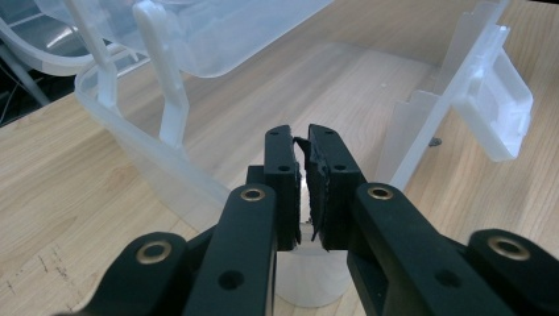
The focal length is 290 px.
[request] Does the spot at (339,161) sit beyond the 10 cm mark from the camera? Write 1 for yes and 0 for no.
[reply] 0
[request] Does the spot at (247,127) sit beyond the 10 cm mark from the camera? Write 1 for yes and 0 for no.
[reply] 1
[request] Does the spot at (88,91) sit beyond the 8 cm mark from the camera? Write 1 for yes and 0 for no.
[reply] 1
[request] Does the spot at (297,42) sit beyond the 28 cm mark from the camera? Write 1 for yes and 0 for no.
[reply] 1
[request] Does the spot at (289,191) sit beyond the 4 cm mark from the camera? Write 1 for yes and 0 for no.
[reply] 1
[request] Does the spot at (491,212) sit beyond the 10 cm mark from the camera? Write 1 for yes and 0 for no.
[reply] 1
